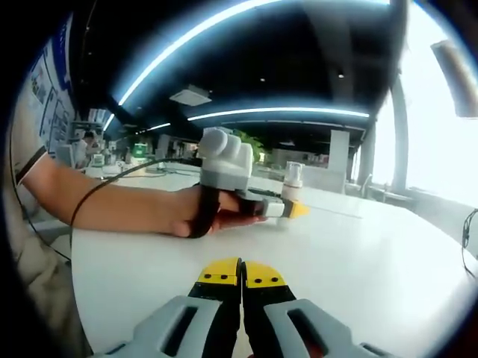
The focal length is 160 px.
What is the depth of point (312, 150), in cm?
487.5
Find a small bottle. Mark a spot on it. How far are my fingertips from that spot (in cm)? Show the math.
Where the fingertips would meet: at (258, 248), depth ≈ 12.8 cm
Small bottle: at (293, 179), depth ≈ 26.5 cm
Forward = object depth − fingertip depth = 26.5 − 12.8 = 13.7 cm
Right of the fingertips ≈ 7.1 cm
Down from the fingertips ≈ -6.3 cm
Straight-line distance = √(forward² + right² + down²) = √(13.7² + 7.1² + (-6.3)²) = 16.7 cm
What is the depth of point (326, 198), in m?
0.688
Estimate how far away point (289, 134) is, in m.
5.017
